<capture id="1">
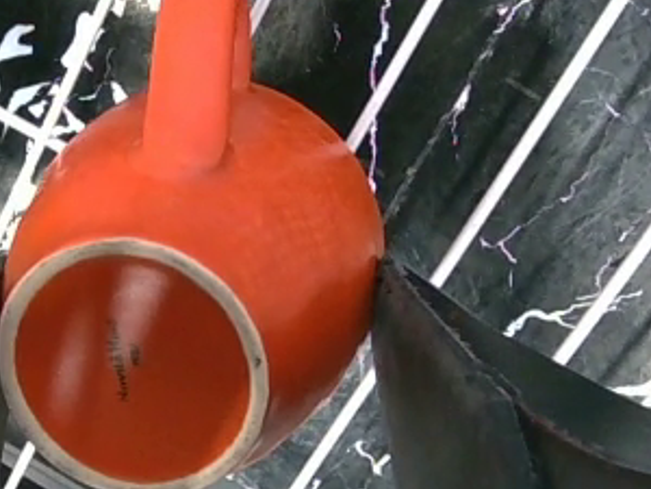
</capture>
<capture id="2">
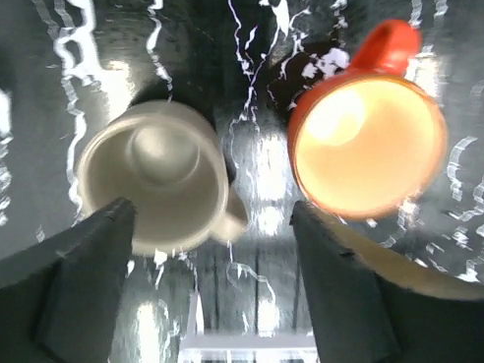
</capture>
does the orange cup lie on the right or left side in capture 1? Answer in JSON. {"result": "left"}
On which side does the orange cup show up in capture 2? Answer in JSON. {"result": "right"}
